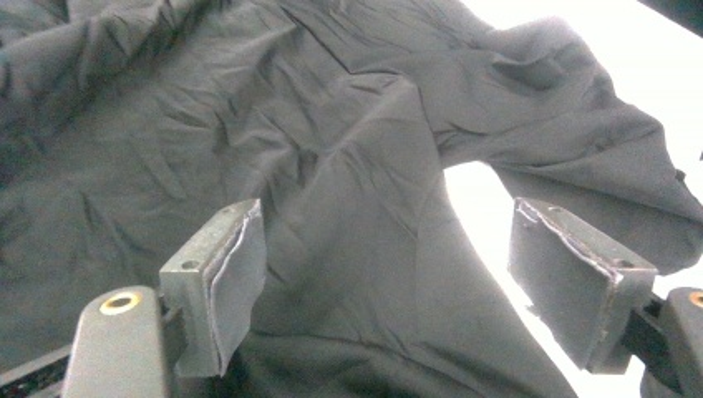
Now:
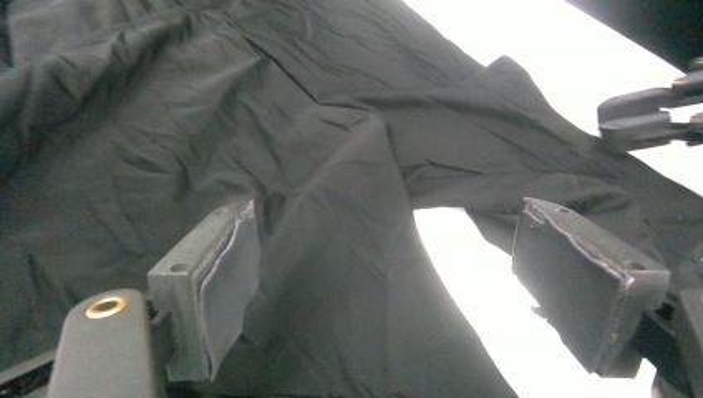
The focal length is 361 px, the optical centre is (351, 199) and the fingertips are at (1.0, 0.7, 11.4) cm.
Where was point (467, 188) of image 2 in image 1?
[495, 145]
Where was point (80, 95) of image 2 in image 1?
[130, 50]
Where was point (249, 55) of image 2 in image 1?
[285, 23]
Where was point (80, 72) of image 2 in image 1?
[130, 29]
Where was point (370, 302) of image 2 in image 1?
[399, 257]
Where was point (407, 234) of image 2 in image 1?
[436, 194]
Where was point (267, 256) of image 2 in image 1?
[301, 208]
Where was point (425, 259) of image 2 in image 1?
[454, 220]
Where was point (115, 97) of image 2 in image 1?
[159, 56]
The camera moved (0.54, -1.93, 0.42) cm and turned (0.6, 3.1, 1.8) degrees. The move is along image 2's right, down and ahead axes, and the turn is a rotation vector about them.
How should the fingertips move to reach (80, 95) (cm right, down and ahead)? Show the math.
Same point in image 1: (130, 50)
Lens distortion: small
Corrected for the turn = (130, 50) rotated by (-0.6, -3.1, -1.8) degrees = (98, 57)
Disparity in y = 57 - 95 = -38 px
Pixels from centre = 57 - 199 = -142 px
Depth = (focal length · move down - pixels from centre · move ahead) / disparity = (361 · (-1.93) - (-142) · 0.42) / (-38) = (-696.73 - (-59.64)) / (-38) = -637.09 / (-38) = 16.8 cm
Right of the camera ≈ -12.8 cm
Down from the camera ≈ -4.9 cm
Offset = (right, down, depth) - fingertips = (-12.8, -4.9, 16.8) - (1.0, 0.7, 11.4) = (-13.8, -5.6, 5.4) cm
Between the fingers? no
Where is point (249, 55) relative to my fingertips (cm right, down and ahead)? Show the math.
Same point in image 1: (285, 23)
Lens distortion: small
Corrected for the turn = (285, 23) rotated by (-0.6, -3.1, -1.8) degrees = (259, 28)
Disparity in y = 28 - 55 = -27 px
Pixels from centre = 28 - 199 = -171 px
Depth = (focal length · move down - pixels from centre · move ahead) / disparity = (361 · (-1.93) - (-171) · 0.42) / (-27) = (-696.73 - (-71.82)) / (-27) = -624.91 / (-27) = 23.1 cm
Right of the camera = (x - centre x) · depth / focal length = (249 - 351) · 23.1 / 361 = -6.5 cm
Down from the camera = (y - centre y) · depth / focal length = (55 - 199) · 23.1 / 361 = -9.2 cm
Offset = (right, down, depth) - fingertips = (-6.5, -9.2, 23.1) - (1.0, 0.7, 11.4) = (-7.5, -9.9, 11.7) cm
Between the fingers? no
